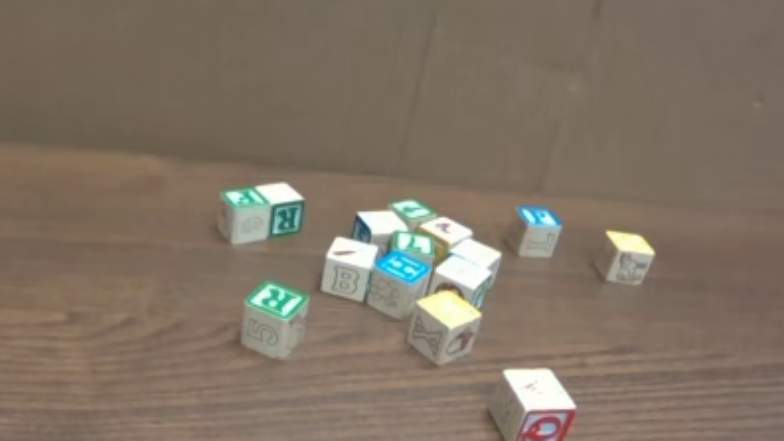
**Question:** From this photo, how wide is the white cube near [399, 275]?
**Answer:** 3.4 centimetres

